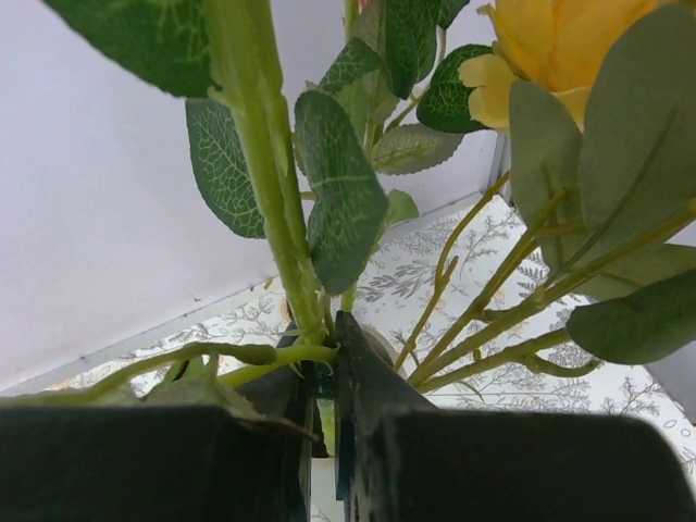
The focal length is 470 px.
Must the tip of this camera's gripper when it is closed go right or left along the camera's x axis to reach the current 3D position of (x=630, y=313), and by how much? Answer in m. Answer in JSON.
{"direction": "right", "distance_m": 0.067}

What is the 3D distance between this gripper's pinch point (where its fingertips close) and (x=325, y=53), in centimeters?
25.2

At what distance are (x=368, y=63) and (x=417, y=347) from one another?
35.0 centimetres

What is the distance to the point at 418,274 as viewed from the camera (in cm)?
48.8

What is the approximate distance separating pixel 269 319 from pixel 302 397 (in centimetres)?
40.4

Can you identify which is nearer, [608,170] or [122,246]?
[608,170]

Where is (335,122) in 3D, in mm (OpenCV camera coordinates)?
(-3, -26, 90)

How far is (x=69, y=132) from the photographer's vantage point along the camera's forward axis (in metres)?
0.302

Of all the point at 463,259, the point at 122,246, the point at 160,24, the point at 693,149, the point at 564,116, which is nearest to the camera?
the point at 160,24

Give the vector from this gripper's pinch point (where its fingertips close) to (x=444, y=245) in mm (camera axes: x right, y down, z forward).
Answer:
(109, -37, 355)

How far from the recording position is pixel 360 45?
12.6 centimetres

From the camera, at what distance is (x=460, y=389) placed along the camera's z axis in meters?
0.420

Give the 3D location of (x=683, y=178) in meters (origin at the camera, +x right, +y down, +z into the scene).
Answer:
(0.063, -0.015, 0.091)

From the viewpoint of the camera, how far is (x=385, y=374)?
0.306ft

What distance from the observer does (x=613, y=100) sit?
94 millimetres

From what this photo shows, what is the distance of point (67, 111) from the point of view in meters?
0.291

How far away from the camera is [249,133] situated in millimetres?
83

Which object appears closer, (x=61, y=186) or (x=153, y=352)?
(x=61, y=186)

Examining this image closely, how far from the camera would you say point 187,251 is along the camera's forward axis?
0.432 m

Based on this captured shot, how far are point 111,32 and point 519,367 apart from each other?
423mm

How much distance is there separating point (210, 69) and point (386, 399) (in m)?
0.061

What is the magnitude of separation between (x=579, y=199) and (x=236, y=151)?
81 millimetres

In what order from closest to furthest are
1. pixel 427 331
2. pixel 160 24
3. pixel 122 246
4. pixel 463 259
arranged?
pixel 160 24 → pixel 122 246 → pixel 427 331 → pixel 463 259

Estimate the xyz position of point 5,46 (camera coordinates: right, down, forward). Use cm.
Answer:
(-19.0, -12.0, 25.1)

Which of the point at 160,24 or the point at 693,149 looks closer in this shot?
the point at 160,24

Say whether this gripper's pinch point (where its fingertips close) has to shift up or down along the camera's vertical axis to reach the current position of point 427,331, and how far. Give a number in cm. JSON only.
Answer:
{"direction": "down", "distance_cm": 4.7}
